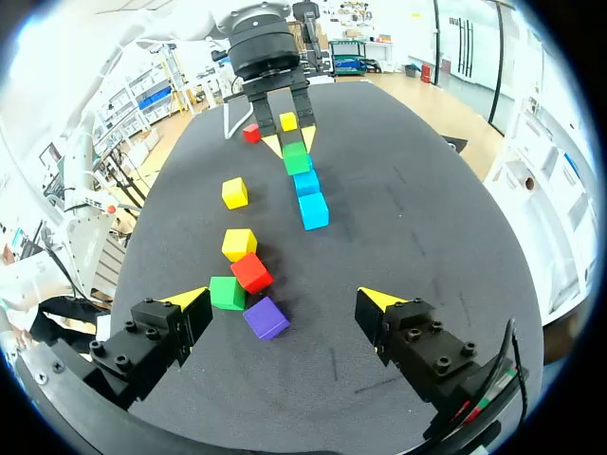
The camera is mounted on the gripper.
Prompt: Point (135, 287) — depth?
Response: 23 centimeters

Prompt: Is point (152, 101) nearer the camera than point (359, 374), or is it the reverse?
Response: Point (359, 374)

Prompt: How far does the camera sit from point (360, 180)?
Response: 28 centimeters

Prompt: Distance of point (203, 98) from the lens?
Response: 323 centimeters

